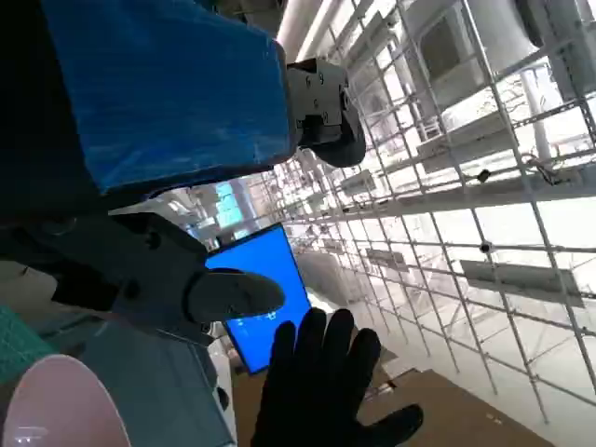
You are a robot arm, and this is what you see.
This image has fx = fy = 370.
Prompt: Is the surface at <264, 345> further away from the camera than the surface at <198, 427>? Answer yes or no.
Response: yes

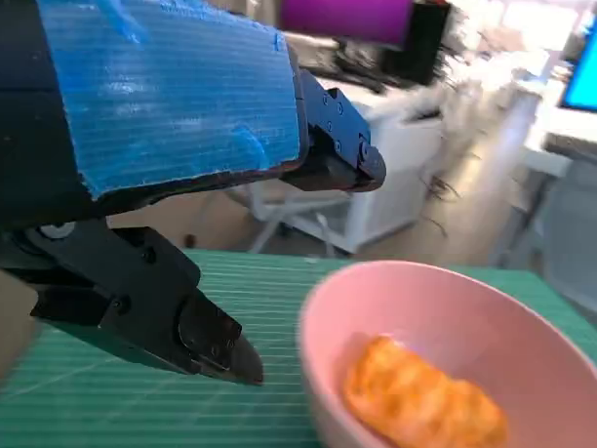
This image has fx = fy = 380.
Prompt: Is the surface at <563, 208> further away from the camera than the surface at <408, 55>? Answer yes or no.
Response: no

